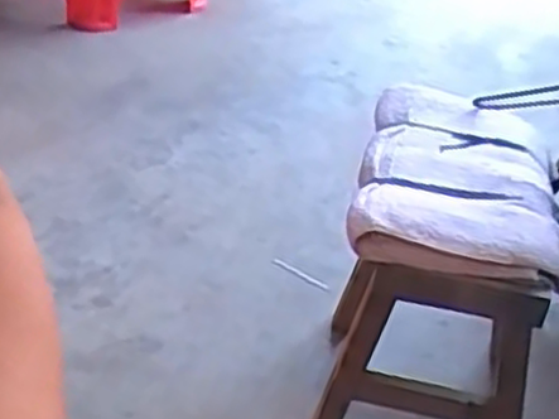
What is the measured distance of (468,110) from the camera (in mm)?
1127

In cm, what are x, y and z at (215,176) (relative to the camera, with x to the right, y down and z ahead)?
(-11.4, -5.9, 155.9)

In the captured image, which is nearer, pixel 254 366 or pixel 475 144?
pixel 475 144

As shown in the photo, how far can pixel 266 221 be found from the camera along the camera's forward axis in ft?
4.845

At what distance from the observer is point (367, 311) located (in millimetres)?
948

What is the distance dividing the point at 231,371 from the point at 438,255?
435mm

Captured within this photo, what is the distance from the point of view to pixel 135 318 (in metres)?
1.283

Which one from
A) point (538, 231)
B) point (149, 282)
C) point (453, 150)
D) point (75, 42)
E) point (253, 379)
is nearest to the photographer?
point (538, 231)

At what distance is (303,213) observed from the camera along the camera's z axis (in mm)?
1484

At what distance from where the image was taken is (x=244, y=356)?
3.955 ft

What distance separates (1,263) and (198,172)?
1331mm

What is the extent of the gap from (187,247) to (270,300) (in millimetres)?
163

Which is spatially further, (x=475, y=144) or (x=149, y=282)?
(x=149, y=282)

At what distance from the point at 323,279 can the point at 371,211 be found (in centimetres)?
46.9

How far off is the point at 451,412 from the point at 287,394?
240 mm

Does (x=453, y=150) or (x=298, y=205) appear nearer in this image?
(x=453, y=150)

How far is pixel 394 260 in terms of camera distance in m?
0.878

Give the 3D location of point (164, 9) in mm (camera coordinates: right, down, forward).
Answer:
(-283, -492, 2184)

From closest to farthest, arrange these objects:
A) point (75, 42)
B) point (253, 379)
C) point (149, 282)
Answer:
point (253, 379)
point (149, 282)
point (75, 42)

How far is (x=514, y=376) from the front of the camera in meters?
0.946

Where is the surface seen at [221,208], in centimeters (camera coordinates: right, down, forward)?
(-10.1, -0.1, 152.4)

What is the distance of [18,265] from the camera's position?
29.2 cm

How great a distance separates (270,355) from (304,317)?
0.297 feet
